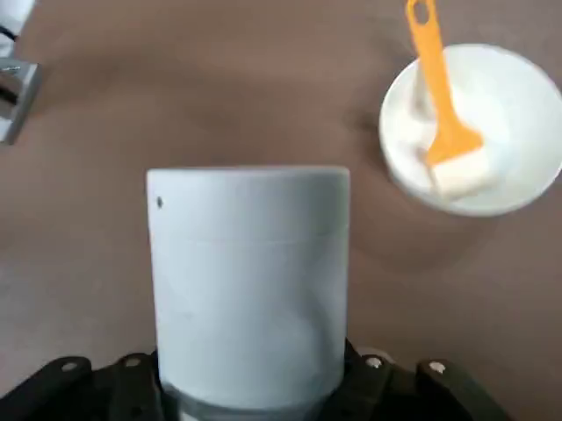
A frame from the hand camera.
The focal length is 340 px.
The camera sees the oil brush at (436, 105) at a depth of 232 millimeters.
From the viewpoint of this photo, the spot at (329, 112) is 282 millimeters away.
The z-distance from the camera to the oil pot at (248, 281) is 80 millimeters.
